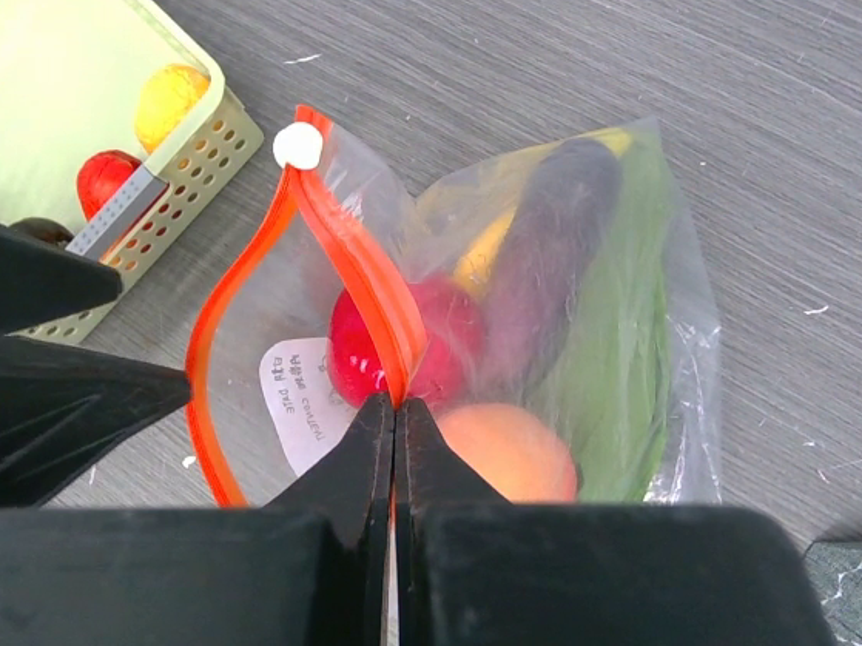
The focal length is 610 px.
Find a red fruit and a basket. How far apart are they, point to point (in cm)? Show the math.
Red fruit: at (105, 173), depth ≈ 35.2 cm
Basket: at (39, 50), depth ≈ 42.8 cm
Offset across the image ≈ 13.9 cm
Depth offset = 42.8 - 35.2 = 7.6 cm
Distance = sqrt(offset across the image^2 + depth offset^2) = sqrt(13.9^2 + 7.6^2) = 15.8 cm
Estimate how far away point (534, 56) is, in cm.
36.7
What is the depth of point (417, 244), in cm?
36.7
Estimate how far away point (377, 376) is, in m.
0.27
